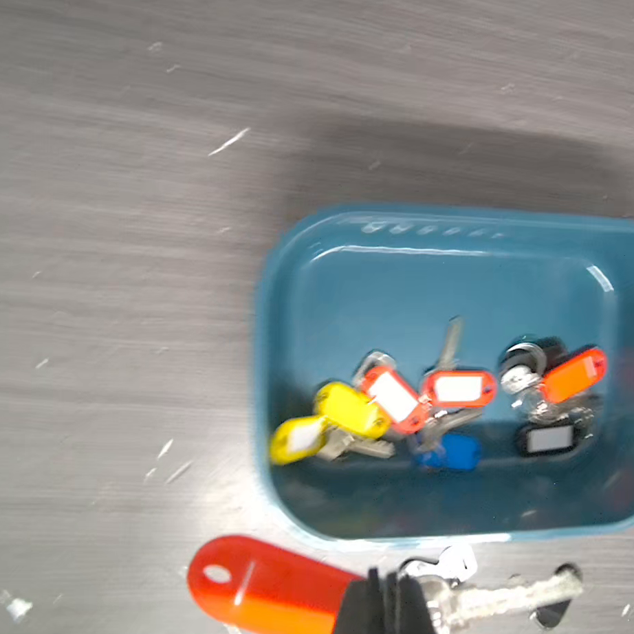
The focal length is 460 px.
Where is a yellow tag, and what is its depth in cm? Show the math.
Pixel: (349, 410)
Opposite edges: (317, 393), (388, 429)
Apparent size = sqrt((388 - 317)^2 + (429 - 393)^2) = 80 px
Physical size: about 4.9 cm
Depth = focal length * physical size / apparent size = 460 * 4.9 / 80 = 28.2 cm
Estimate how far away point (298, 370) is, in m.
0.28
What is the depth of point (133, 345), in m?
0.27
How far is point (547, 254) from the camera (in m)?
0.29
